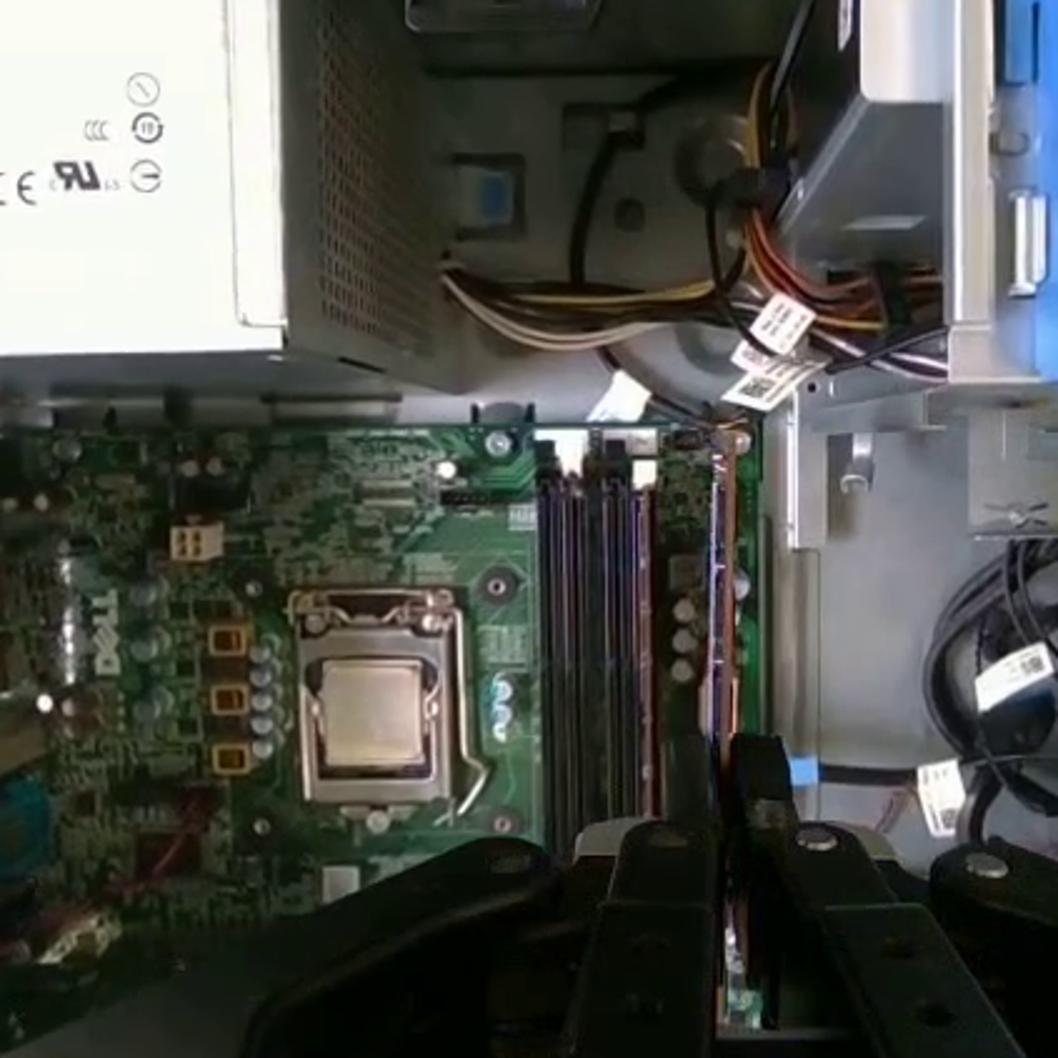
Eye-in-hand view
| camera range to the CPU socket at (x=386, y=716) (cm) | 30.1 |
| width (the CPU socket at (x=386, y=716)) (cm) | 5.0 |
